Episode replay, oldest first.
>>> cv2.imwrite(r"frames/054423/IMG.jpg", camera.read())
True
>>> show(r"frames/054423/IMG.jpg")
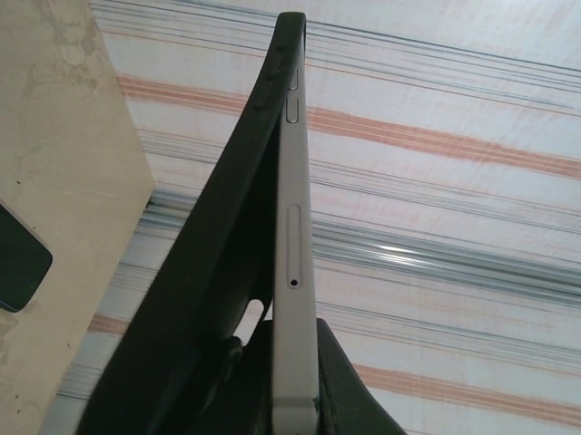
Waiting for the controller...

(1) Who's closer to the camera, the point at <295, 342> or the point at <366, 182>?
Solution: point at <295, 342>
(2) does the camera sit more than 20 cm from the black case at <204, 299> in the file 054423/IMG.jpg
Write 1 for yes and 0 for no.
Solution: 0
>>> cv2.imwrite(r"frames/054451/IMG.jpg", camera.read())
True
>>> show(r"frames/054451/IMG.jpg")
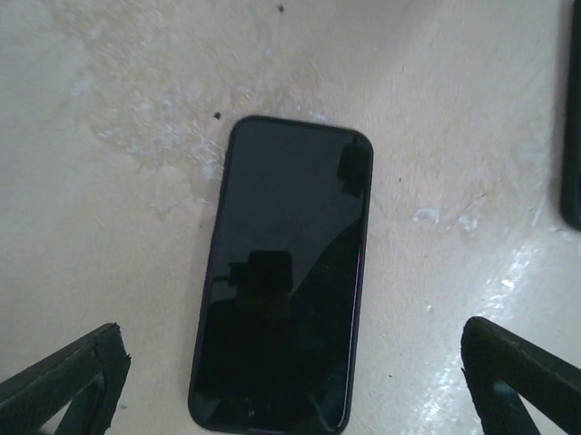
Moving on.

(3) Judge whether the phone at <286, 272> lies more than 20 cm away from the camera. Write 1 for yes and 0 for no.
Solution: 0
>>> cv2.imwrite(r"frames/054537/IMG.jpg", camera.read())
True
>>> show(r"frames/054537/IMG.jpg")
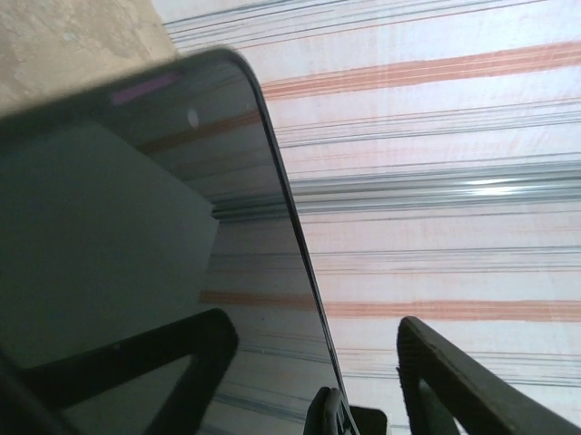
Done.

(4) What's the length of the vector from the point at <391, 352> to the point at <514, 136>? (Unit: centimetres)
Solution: 44.5
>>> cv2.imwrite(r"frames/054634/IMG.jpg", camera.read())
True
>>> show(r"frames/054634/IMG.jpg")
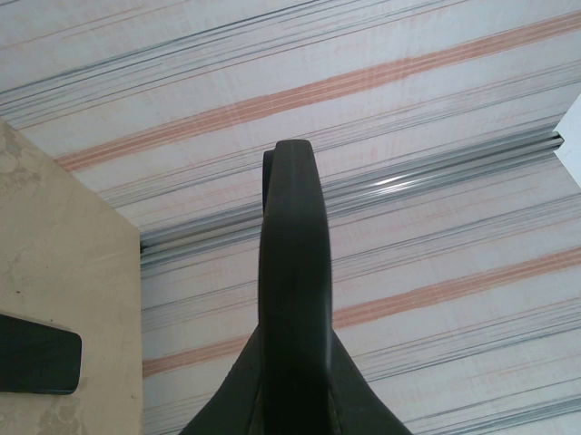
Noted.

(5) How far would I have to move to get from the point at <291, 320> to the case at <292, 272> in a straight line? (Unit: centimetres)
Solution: 0.9
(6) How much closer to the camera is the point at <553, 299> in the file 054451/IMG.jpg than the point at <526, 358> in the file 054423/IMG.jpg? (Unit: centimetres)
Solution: 49.1
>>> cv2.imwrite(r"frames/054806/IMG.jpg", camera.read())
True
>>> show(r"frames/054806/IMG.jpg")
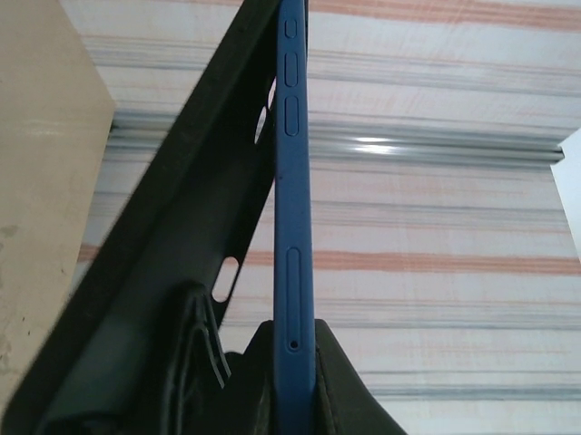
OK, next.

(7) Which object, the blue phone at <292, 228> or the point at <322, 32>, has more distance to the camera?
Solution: point at <322, 32>
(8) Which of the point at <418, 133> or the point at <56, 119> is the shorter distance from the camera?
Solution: point at <56, 119>
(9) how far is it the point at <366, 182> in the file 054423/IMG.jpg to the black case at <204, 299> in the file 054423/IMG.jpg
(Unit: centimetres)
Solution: 57.4
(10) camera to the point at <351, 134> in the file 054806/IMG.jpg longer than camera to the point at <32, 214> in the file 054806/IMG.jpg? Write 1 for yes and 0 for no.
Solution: 1
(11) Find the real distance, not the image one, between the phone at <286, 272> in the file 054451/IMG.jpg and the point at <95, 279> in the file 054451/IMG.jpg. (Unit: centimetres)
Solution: 9.4
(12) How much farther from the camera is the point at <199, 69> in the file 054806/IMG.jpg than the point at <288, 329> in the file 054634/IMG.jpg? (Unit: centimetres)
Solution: 52.9
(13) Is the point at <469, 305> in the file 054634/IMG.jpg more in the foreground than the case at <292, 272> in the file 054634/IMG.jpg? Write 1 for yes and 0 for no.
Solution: 0
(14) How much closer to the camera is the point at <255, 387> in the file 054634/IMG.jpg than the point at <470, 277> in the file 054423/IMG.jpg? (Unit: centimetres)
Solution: 67.9
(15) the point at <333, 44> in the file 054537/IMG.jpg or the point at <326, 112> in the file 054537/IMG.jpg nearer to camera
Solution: point at <333, 44> in the file 054537/IMG.jpg
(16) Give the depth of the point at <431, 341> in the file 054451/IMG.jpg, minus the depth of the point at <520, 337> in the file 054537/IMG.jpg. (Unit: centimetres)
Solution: -43.1
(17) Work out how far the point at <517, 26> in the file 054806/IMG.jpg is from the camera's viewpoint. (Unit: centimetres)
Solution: 51.1
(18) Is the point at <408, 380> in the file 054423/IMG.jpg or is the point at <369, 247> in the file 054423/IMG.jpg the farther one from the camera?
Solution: point at <369, 247> in the file 054423/IMG.jpg
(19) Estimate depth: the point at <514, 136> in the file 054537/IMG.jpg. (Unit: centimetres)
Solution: 61.9
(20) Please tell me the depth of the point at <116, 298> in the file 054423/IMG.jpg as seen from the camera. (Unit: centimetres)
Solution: 66.1
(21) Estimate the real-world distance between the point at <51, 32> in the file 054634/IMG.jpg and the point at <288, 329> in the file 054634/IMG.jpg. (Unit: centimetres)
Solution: 47.0
